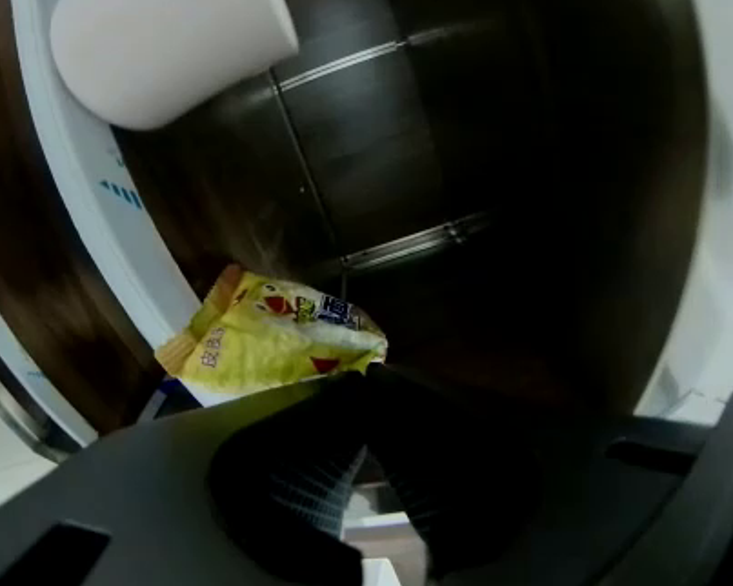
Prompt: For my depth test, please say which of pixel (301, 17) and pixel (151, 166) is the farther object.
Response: pixel (301, 17)

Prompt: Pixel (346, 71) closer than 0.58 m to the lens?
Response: yes

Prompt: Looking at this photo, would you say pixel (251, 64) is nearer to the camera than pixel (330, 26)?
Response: yes

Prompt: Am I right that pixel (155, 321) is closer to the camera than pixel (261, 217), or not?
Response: yes

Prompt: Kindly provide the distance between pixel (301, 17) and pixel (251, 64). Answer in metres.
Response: 0.407 m

